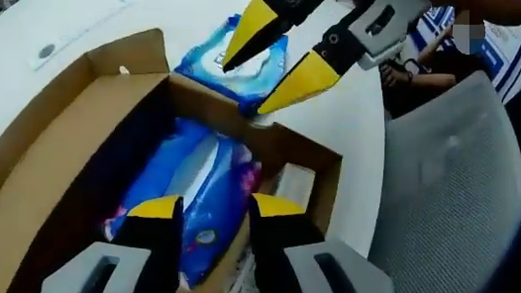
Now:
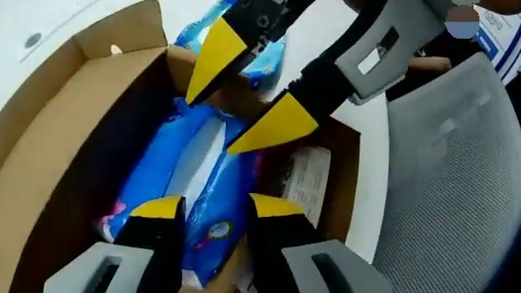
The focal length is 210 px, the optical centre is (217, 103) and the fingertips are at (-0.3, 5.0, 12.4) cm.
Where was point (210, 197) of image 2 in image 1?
[199, 206]
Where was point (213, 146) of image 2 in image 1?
[205, 163]
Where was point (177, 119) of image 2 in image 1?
[176, 137]
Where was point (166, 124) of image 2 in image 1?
[166, 141]
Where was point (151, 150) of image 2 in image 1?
[151, 165]
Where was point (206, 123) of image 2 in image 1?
[201, 142]
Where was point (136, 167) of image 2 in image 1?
[137, 179]
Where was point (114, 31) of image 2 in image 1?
[122, 53]
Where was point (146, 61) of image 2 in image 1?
[151, 83]
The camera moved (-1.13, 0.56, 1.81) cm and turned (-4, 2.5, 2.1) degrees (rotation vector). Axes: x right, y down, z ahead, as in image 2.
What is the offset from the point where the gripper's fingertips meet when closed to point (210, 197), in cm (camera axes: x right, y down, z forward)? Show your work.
In image 1: (199, 206)
Lens distortion: small
Without the rotation = (199, 206) rotated by (4, -2.5, -2.1) degrees = (194, 190)
Shift in x = 194 − 210 = -16 px
Pixels from centre = 194 − 217 = -23 px
Depth = (focal length × move right − pixels from centre × move ahead) ÷ shift = (210 × (-1.13) − (-23) × 1.81) ÷ (-16) = (-237.3 − (-41.63)) ÷ (-16) = -195.67 ÷ (-16) = 12.2 cm
Right of the camera ≈ -0.5 cm
Down from the camera ≈ 5.9 cm
From the fingertips = (right, down, depth) − fingertips = (-0.5, 5.9, 12.2) − (-0.3, 5.0, 12.4) = (-0.2, 0.9, -0.2) cm
Between the fingers? yes
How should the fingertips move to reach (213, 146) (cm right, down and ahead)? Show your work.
In image 1: (205, 163)
Lens distortion: small
Without the rotation = (205, 163) rotated by (4, -2.5, -2.1) degrees = (198, 148)
Shift in x = 198 − 213 = -15 px
Pixels from centre = 198 − 217 = -19 px
Depth = (focal length × move right − pixels from centre × move ahead) ÷ shift = (210 × (-1.13) − (-19) × 1.81) ÷ (-15) = (-237.3 − (-34.39)) ÷ (-15) = -202.91 ÷ (-15) = 13.5 cm
Right of the camera = (x − centre x) × depth ÷ focal length = (213 − 217) × 13.5 ÷ 210 = -0.3 cm
Down from the camera = (y − centre y) × depth ÷ focal length = (146 − 103) × 13.5 ÷ 210 = 2.8 cm
From the fingertips = (right, down, depth) − fingertips = (-0.3, 2.8, 13.5) − (-0.3, 5.0, 12.4) = (0.0, -2.2, 1.1) cm
Between the fingers? no
